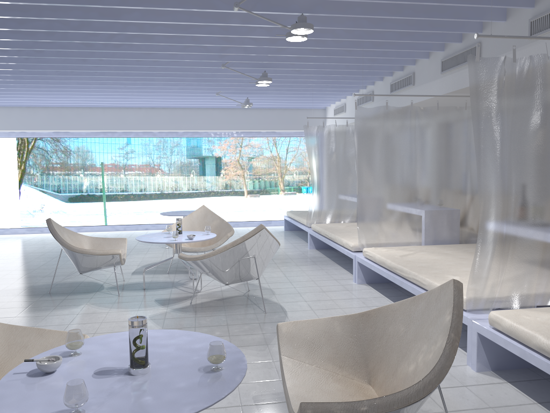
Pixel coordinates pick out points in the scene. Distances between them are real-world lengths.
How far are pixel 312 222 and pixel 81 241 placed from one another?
11.1ft

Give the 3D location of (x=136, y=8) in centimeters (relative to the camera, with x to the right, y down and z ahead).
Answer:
(-106, -151, 364)

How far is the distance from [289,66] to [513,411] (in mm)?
4595

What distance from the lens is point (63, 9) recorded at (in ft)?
12.6

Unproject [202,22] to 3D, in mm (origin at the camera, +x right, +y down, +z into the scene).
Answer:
(-616, -1552, 4031)

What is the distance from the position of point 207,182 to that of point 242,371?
10017 mm

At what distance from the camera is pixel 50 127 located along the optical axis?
361 inches

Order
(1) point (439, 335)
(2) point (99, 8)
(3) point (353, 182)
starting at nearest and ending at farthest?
(1) point (439, 335) → (2) point (99, 8) → (3) point (353, 182)

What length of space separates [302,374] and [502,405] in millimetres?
1124

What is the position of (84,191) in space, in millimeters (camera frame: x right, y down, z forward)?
(-4417, -355, 11050)

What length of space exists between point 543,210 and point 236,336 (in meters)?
2.20

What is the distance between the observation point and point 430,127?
16.6 feet

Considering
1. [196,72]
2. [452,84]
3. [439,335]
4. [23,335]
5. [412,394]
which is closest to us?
[412,394]

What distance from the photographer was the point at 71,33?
178 inches

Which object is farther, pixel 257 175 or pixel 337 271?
pixel 257 175

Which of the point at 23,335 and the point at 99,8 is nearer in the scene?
the point at 23,335

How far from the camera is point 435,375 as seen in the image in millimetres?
1604

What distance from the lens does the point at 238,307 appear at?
4214 millimetres

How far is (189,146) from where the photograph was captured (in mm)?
11338

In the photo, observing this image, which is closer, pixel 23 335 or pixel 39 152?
pixel 23 335

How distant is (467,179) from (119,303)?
3.81 m

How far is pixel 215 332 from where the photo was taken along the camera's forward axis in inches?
142

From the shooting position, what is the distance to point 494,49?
425 cm
